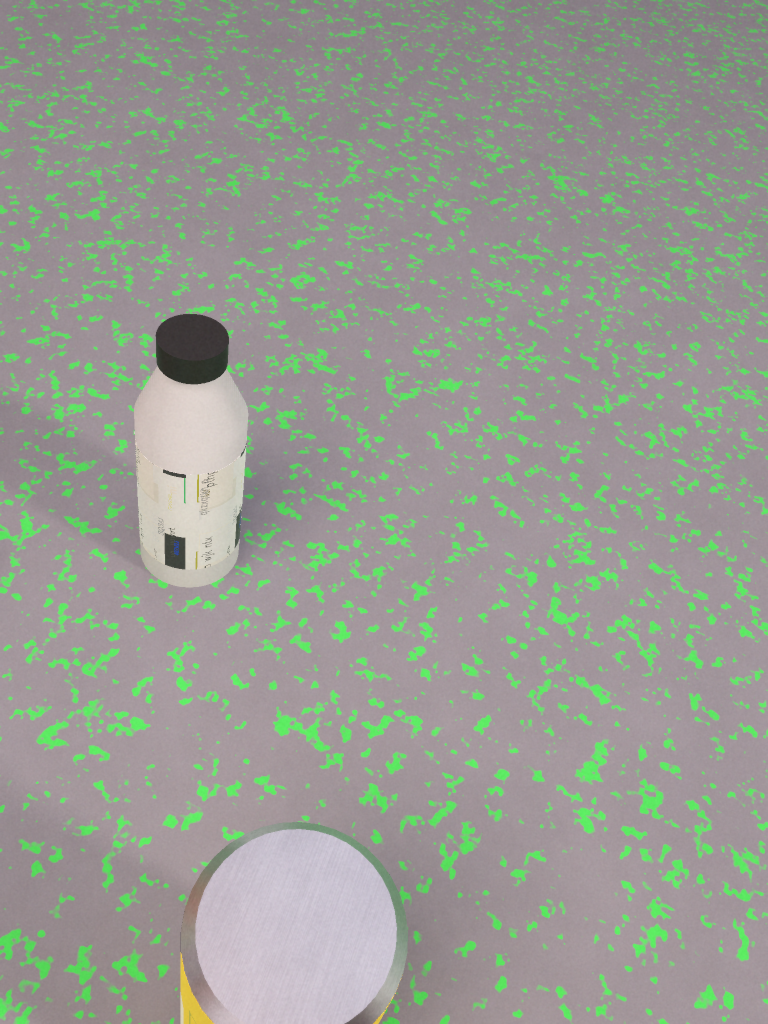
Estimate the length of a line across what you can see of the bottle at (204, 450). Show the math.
Actual size ≈ 4.8 cm
Edge pixels: (136, 450), (245, 450)
Apparent size = 245 − 136 = 109 px
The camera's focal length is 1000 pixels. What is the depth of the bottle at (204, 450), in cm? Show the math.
Distance = focal length × actual size ÷ apparent size = 1000 × 4.8 ÷ 109 = 44.0 cm
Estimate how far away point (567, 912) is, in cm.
42.7
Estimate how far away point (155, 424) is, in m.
0.430
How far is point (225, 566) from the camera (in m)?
0.508
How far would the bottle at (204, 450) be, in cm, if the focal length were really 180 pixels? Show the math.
Distance = focal length × actual size ÷ apparent size = 180 × 4.8 ÷ 109 = 7.9 cm
